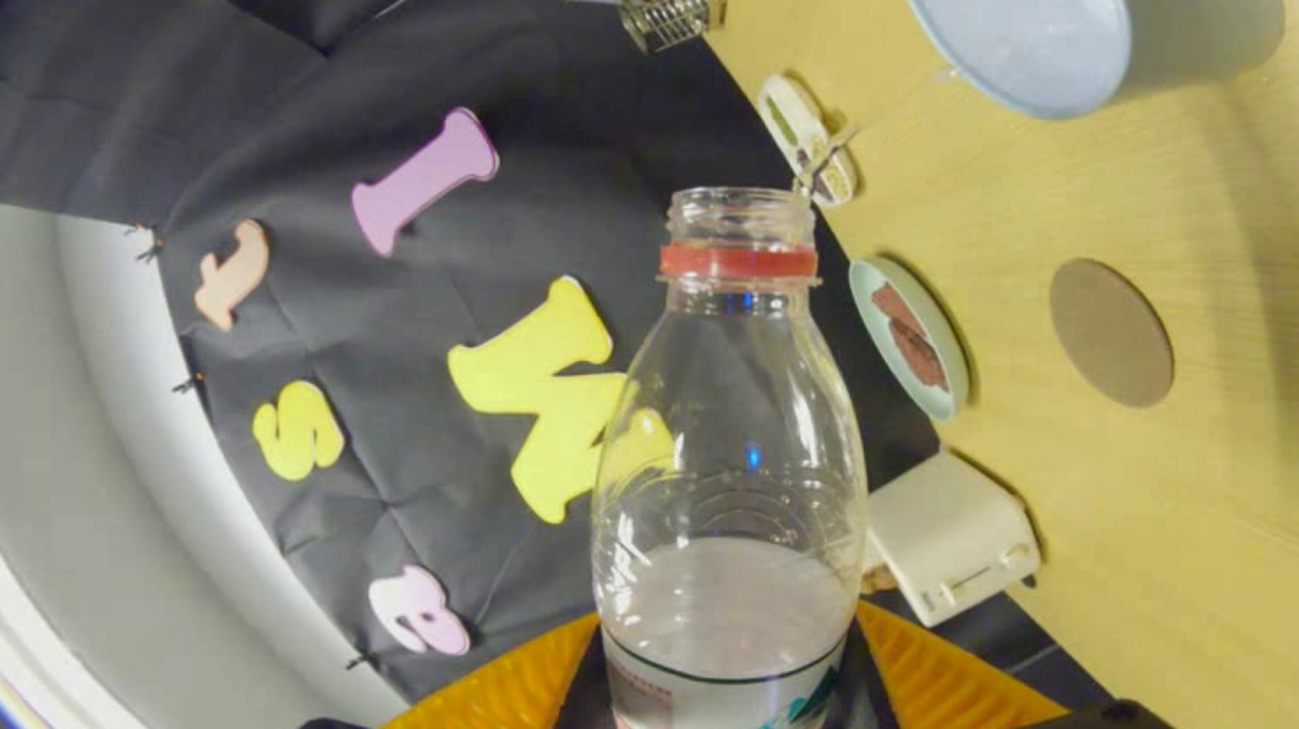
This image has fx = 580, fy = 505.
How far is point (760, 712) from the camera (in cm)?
10.4
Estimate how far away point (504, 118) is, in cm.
80.2
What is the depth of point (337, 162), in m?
0.849
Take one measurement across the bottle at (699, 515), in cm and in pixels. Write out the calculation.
Real size ≈ 5.4 cm
Opposite edges: (593, 515), (866, 515)
Size in pixels = 866 - 593 = 273 px
